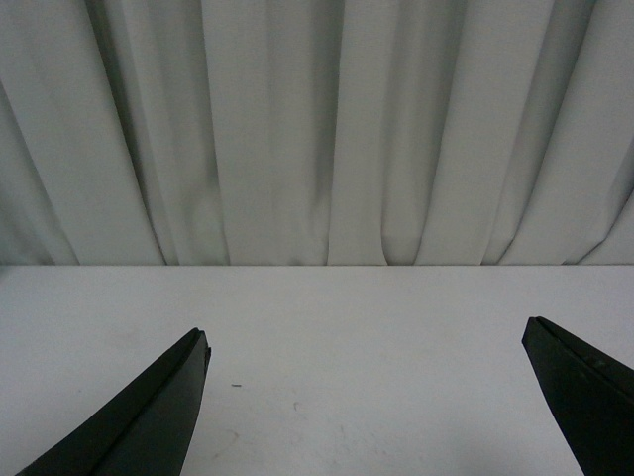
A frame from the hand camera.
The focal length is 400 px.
- the spot at 143,444 distance from lens: 71 mm.
- the spot at 551,199 z distance from camera: 504 mm.
- depth reading for the spot at 179,106: 450 mm.
- the spot at 265,363 camera depth: 435 mm.
- closer one (the spot at 210,93, the spot at 402,448): The spot at 402,448.
- camera range to the spot at 104,29: 423 mm.
